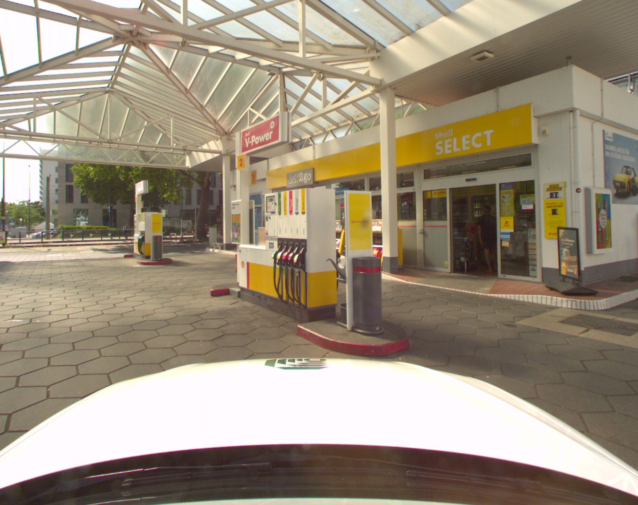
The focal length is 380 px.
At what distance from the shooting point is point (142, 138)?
19946mm

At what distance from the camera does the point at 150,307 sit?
6760 mm

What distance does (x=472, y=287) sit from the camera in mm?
8529

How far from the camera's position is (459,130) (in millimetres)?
9070

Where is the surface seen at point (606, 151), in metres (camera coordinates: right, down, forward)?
(6.30, -2.23, 8.67)

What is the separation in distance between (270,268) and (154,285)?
4.25 meters

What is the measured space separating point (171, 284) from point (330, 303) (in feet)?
17.0

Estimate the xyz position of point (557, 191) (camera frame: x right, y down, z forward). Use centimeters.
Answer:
(468, -121, 775)

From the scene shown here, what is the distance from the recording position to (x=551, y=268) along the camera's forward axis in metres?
7.99

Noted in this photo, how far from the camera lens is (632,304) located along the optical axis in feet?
22.9

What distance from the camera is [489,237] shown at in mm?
10058

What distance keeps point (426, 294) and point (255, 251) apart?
11.9 feet

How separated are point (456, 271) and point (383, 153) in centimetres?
352

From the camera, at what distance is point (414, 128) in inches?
399

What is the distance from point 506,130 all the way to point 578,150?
4.33ft

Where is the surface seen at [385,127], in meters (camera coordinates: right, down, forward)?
(1.74, -3.28, 9.91)

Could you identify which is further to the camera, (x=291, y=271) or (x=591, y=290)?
(x=591, y=290)

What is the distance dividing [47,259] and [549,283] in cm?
1846

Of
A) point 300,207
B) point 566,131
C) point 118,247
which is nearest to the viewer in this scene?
point 300,207

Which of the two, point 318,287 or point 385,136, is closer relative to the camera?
point 318,287

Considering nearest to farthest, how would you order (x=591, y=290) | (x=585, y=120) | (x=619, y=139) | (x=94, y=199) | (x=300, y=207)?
(x=300, y=207)
(x=591, y=290)
(x=585, y=120)
(x=619, y=139)
(x=94, y=199)

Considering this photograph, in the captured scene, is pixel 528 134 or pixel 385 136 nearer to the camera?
pixel 528 134

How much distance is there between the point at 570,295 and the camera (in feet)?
22.9
